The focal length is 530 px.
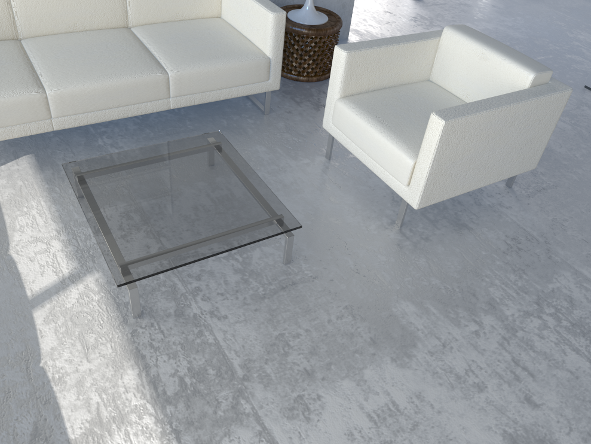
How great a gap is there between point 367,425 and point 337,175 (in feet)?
4.46

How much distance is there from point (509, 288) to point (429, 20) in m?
3.18

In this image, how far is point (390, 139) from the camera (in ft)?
7.57

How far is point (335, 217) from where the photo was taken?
8.04 feet

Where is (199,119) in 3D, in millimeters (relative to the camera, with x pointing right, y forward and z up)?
(-540, 2993, 579)

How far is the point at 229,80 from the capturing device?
2793 millimetres

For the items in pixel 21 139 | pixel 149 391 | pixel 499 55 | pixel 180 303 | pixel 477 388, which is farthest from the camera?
pixel 21 139

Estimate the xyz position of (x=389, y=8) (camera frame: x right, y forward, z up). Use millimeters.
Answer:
(843, 4773, 1915)

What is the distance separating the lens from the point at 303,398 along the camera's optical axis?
68.0 inches

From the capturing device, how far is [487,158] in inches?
92.1

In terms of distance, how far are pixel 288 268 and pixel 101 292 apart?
0.73m

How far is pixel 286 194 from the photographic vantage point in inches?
100

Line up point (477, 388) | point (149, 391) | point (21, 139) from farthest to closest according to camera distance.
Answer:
1. point (21, 139)
2. point (477, 388)
3. point (149, 391)

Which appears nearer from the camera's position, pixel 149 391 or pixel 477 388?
pixel 149 391

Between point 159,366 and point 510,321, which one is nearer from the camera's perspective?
point 159,366

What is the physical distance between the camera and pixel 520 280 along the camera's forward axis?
88.7 inches

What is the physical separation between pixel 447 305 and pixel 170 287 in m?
1.09

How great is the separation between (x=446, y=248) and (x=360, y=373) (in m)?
0.81

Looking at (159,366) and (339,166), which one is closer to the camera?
(159,366)

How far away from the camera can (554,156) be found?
307 cm

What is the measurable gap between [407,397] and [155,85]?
184 cm

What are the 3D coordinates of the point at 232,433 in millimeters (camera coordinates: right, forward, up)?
(-191, 1614, -644)

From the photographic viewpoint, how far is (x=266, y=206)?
2.16 metres
